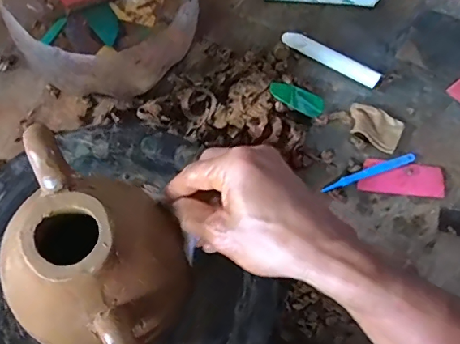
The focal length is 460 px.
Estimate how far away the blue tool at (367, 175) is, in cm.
61.6
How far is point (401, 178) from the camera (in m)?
0.619
